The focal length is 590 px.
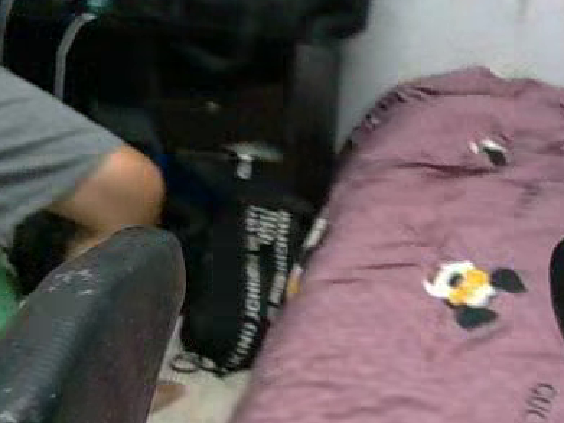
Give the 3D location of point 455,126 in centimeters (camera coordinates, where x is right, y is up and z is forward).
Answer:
(34.9, 17.2, 115.6)

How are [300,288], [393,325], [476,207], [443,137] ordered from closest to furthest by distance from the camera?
[393,325] < [300,288] < [476,207] < [443,137]

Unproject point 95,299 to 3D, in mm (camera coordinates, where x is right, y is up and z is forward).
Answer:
(-22, -11, 72)

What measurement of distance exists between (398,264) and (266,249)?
417 millimetres

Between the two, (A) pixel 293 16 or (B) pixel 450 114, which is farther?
(B) pixel 450 114

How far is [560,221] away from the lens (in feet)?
2.988

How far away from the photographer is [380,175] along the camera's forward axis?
1.037m

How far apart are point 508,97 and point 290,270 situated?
23.69 inches

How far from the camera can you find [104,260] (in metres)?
0.083

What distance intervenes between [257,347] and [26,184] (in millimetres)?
548

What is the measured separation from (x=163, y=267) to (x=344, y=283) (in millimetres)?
705

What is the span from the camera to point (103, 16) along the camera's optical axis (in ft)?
3.688

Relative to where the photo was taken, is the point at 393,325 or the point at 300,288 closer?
the point at 393,325

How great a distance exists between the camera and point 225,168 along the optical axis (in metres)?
1.208

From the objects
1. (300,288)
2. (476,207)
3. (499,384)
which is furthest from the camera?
(476,207)

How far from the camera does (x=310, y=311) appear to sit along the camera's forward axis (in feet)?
2.446

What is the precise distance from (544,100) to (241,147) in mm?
656

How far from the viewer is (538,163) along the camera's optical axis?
1.072 meters

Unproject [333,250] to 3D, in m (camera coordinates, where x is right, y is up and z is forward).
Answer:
(0.077, -0.058, 0.864)

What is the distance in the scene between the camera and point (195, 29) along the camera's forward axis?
104.3 centimetres

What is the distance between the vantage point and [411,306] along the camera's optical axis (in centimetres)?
73.6

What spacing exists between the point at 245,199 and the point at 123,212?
361 millimetres

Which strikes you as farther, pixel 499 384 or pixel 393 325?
pixel 393 325
